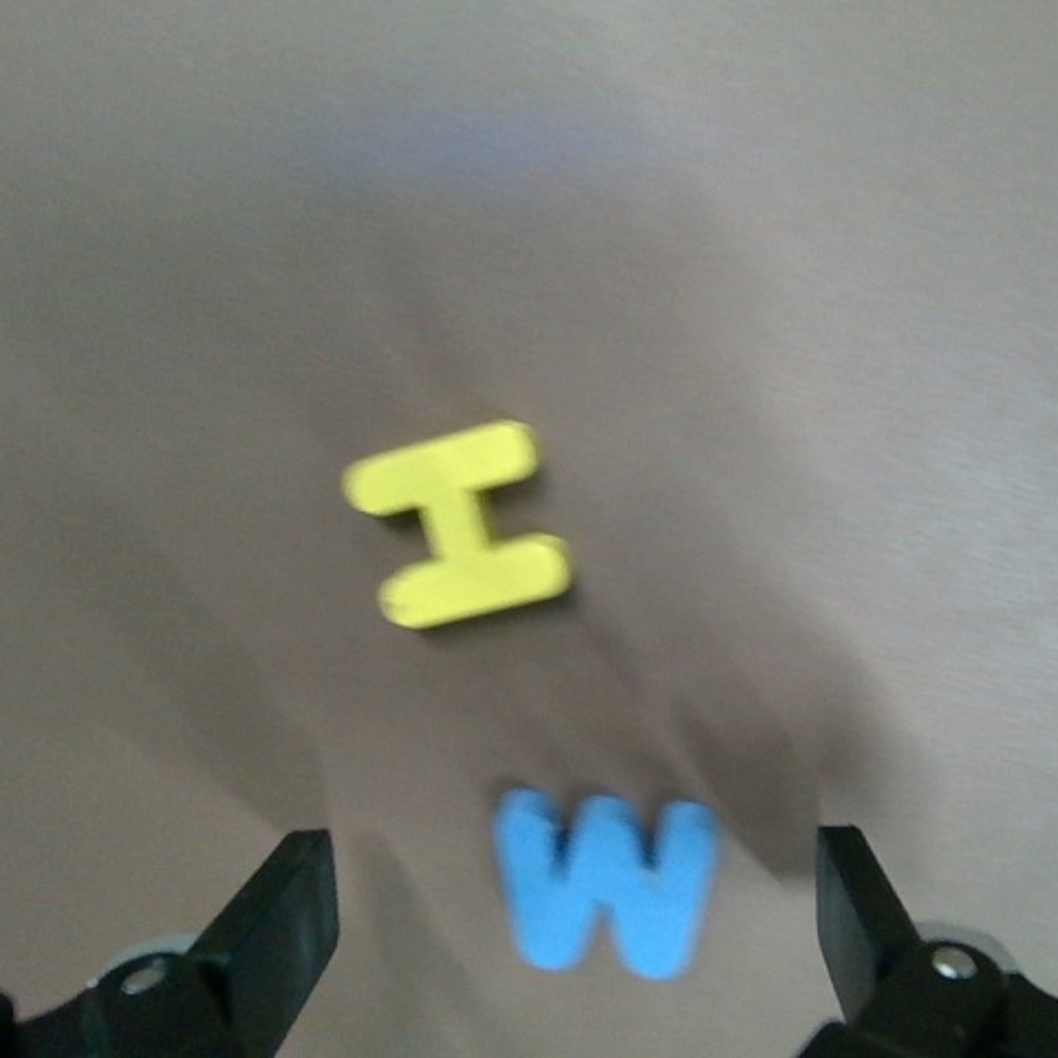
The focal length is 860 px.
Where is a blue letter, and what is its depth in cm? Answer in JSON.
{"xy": [563, 882], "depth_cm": 15.4}
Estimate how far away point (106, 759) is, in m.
0.17
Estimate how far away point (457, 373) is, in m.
0.15
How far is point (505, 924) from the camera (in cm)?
16.4
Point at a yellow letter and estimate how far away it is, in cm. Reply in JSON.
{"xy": [479, 574], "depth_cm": 14.4}
